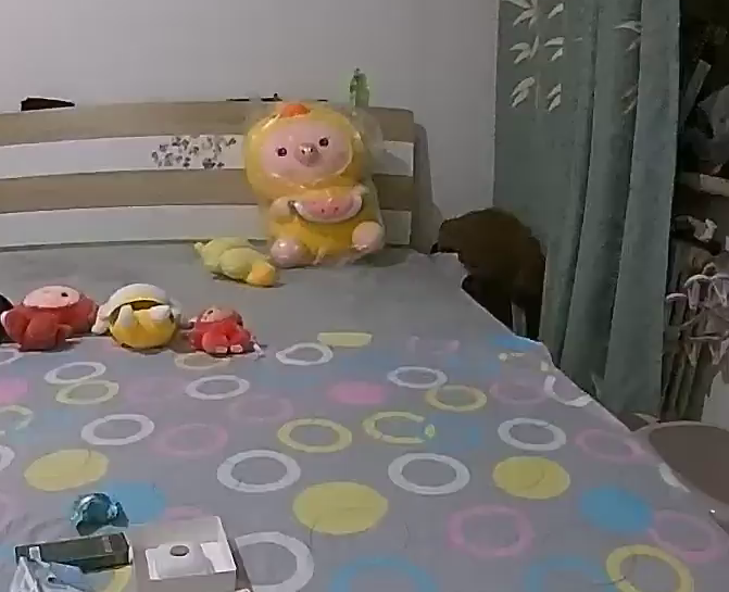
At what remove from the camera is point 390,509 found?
2.427ft

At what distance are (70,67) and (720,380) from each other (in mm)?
2198

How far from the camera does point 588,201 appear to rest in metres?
1.51

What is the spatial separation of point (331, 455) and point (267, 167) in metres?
1.28

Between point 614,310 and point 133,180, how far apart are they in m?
1.55

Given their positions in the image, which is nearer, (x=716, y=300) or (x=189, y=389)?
(x=189, y=389)

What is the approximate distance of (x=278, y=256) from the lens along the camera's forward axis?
1.92 m

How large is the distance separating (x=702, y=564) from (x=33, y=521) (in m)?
0.77

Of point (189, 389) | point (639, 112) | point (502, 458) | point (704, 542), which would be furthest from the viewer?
point (639, 112)

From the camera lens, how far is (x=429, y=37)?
7.339ft

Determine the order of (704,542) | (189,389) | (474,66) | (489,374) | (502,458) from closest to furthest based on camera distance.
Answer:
(704,542) < (502,458) < (189,389) < (489,374) < (474,66)

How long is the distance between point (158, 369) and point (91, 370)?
12.1 cm

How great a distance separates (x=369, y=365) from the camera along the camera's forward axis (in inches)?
47.62

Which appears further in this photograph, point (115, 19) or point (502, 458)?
point (115, 19)

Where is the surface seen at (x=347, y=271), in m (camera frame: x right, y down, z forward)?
(-0.050, -0.074, 1.962)

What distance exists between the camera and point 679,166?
142.2 centimetres

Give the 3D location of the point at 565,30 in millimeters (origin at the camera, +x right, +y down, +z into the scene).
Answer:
(551, -745, 1688)

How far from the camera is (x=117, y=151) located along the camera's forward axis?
82.97 inches

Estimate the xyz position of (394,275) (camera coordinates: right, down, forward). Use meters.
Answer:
(0.086, -0.060, 1.904)

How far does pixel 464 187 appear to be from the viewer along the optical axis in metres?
2.36

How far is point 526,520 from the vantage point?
73.1 cm

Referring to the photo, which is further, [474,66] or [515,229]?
[474,66]

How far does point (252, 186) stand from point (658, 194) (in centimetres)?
121.1
